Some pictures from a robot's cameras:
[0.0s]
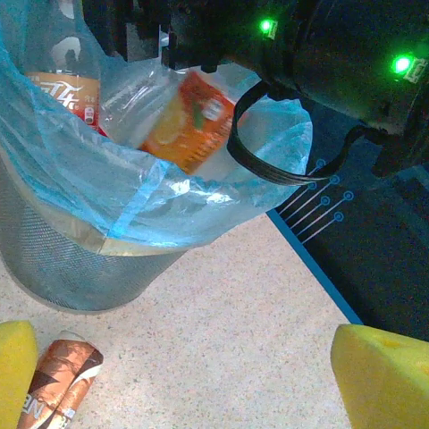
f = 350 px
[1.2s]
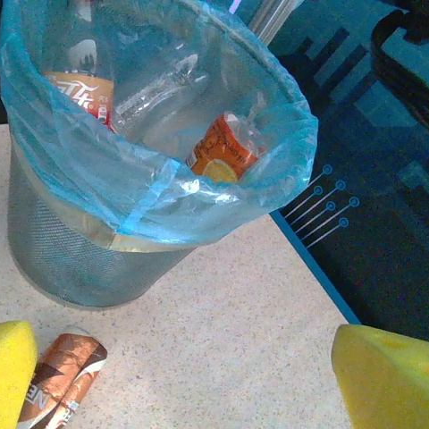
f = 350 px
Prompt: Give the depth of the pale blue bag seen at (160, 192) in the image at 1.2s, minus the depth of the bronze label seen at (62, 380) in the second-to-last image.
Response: -11.0 centimetres

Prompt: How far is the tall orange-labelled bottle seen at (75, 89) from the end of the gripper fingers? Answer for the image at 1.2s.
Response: 24.6 centimetres

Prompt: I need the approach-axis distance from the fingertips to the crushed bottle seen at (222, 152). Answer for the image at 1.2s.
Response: 21.5 centimetres

